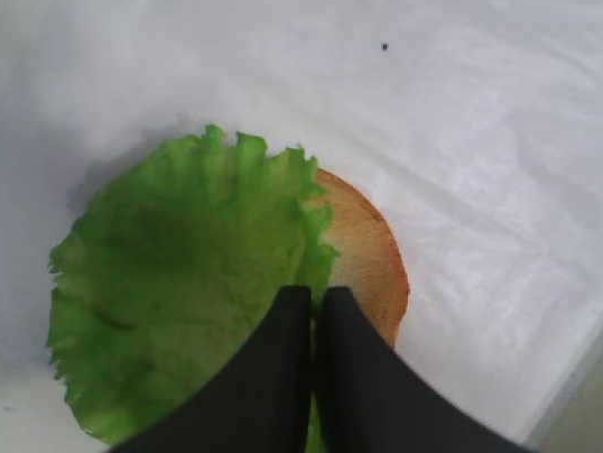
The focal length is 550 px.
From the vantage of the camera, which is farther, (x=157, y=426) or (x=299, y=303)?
(x=299, y=303)

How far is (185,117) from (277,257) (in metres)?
0.057

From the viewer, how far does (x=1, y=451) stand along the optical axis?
197 mm

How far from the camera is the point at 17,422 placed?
19.5 centimetres

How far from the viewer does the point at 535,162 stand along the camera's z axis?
0.567 feet

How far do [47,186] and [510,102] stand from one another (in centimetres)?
15.3

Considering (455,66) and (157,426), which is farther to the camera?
(455,66)

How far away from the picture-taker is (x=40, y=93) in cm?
18.1

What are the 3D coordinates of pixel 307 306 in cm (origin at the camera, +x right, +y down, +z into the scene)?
(0.1, 1.5, 10.6)

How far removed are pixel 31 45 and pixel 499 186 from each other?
15.8 centimetres

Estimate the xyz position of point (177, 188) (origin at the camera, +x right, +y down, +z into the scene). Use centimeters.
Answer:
(-3.8, -1.2, 16.9)

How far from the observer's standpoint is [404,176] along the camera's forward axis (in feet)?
0.576

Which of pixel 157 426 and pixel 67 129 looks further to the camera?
pixel 67 129

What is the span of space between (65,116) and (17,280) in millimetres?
58

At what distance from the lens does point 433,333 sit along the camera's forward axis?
18.0 cm

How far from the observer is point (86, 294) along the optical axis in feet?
0.558

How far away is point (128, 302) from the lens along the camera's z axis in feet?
0.551
